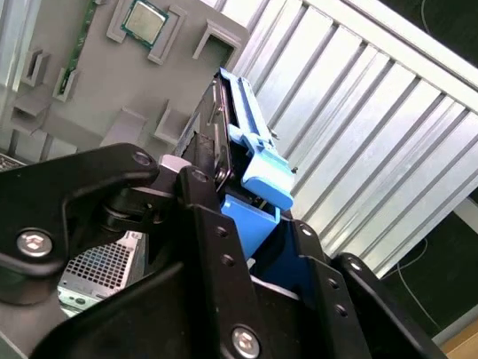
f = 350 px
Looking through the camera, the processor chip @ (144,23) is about 14.0 in away.
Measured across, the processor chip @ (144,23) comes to 1.4 in.
